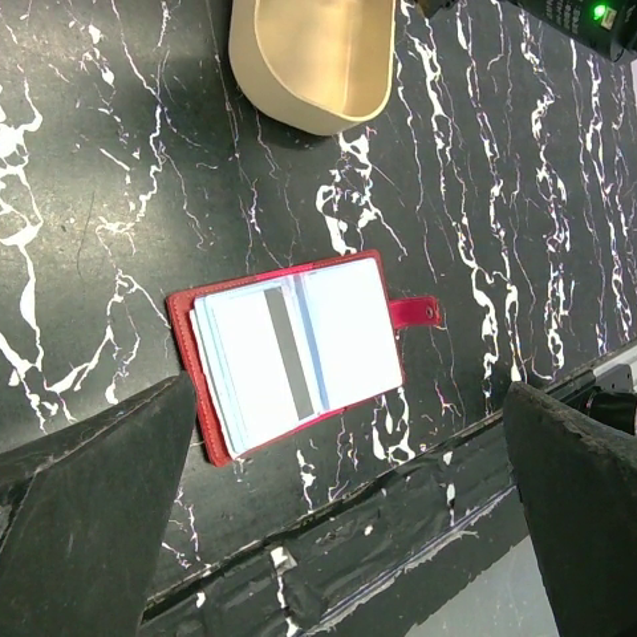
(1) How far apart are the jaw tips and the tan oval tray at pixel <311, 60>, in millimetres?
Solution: Around 285 millimetres to the tan oval tray at pixel <311, 60>.
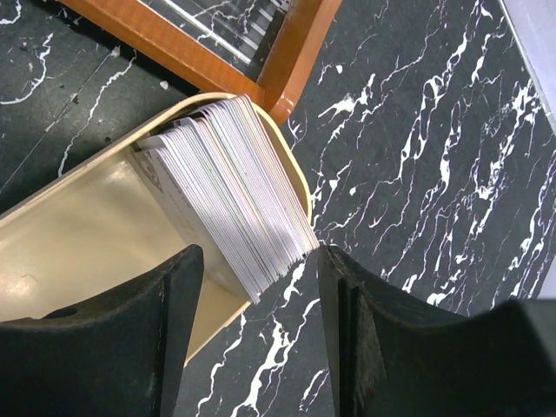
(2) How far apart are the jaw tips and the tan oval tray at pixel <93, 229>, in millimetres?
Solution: Around 88 millimetres to the tan oval tray at pixel <93, 229>.
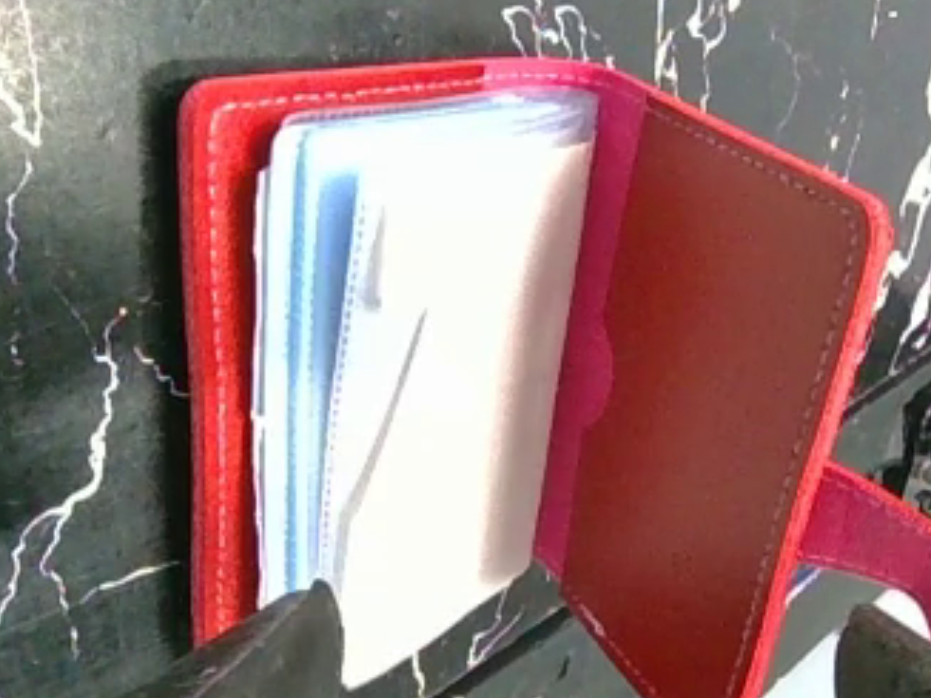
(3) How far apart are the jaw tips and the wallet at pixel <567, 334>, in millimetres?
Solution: Around 77 millimetres to the wallet at pixel <567, 334>.
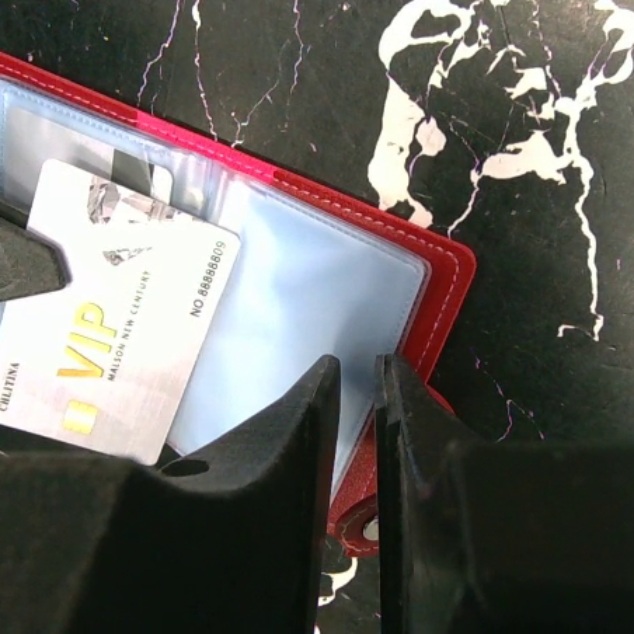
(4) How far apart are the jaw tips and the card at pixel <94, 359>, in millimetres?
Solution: Around 81 millimetres to the card at pixel <94, 359>.
